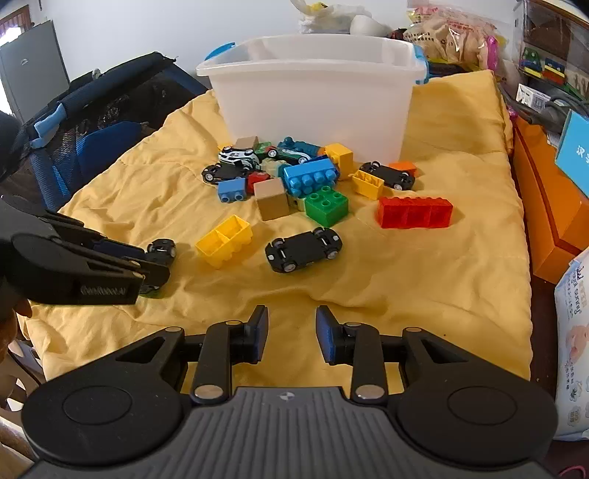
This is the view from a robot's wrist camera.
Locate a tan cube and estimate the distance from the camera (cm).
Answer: (271, 199), 26.2 cm
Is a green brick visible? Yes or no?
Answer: Yes.
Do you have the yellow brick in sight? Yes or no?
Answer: Yes.
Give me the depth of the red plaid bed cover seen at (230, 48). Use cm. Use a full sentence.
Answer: I'd need a view that shows the red plaid bed cover, and this one doesn't.
